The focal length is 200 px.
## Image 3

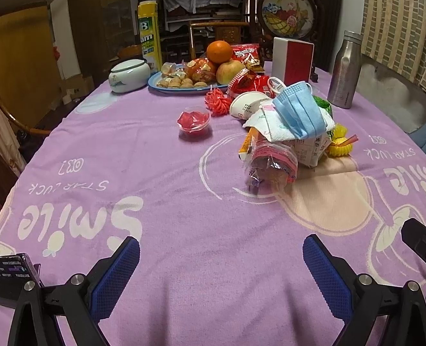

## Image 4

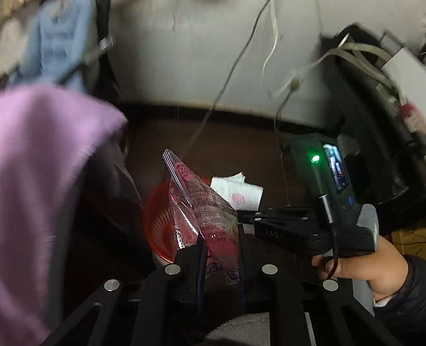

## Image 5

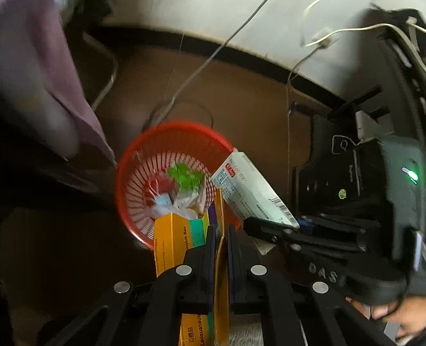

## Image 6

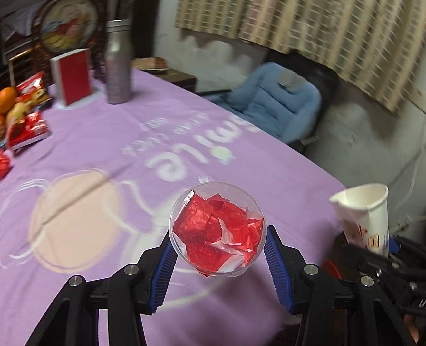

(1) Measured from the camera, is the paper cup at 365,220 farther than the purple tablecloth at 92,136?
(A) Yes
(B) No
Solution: (B) No
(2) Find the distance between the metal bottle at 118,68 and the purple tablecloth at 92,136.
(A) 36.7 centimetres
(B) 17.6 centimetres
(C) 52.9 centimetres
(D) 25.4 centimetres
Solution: (B) 17.6 centimetres
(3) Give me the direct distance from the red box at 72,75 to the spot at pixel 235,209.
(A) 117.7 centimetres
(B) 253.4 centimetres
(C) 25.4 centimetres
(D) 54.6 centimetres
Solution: (D) 54.6 centimetres
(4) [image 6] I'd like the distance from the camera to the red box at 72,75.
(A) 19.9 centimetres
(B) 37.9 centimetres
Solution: (B) 37.9 centimetres
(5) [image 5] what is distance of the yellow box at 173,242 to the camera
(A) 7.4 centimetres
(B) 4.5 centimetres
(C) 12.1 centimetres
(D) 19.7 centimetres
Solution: (C) 12.1 centimetres
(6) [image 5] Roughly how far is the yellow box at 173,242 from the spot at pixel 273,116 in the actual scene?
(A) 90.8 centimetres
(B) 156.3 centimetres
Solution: (A) 90.8 centimetres
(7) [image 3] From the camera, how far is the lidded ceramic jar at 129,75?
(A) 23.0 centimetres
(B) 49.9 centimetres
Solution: (B) 49.9 centimetres
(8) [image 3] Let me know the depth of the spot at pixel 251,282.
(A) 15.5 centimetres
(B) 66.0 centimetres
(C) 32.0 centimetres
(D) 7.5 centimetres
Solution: (A) 15.5 centimetres
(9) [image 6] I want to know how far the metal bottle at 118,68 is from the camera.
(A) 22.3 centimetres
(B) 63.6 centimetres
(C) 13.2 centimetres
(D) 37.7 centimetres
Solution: (D) 37.7 centimetres
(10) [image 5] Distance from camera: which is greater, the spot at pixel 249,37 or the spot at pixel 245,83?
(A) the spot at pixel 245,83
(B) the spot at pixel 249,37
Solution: (A) the spot at pixel 245,83
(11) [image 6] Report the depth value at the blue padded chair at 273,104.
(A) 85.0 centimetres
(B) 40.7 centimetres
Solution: (A) 85.0 centimetres
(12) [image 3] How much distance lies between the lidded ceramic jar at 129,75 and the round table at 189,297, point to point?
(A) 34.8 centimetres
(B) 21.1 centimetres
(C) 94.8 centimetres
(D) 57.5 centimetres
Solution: (D) 57.5 centimetres
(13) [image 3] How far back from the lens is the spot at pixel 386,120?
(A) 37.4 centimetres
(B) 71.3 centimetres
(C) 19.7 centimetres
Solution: (A) 37.4 centimetres
